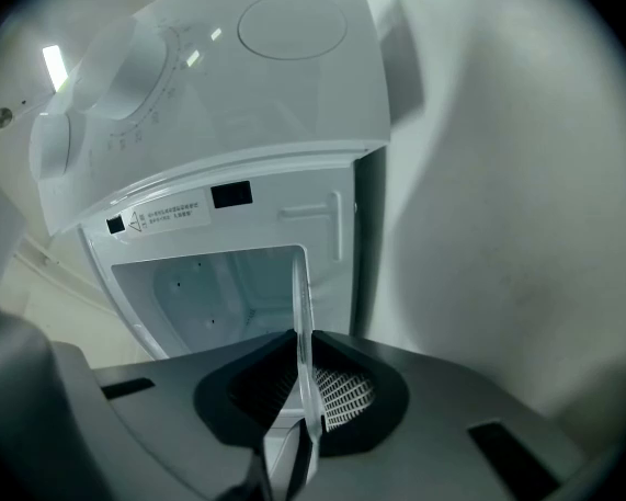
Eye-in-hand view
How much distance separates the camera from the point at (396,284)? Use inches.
approx. 3.5 inches
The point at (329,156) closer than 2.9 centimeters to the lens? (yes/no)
no
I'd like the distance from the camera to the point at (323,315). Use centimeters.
approx. 11.5 centimeters
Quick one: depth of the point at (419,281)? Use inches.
approx. 2.8 inches
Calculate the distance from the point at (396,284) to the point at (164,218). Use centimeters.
approx. 14.5 centimeters
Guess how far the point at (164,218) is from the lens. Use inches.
approx. 3.2 inches
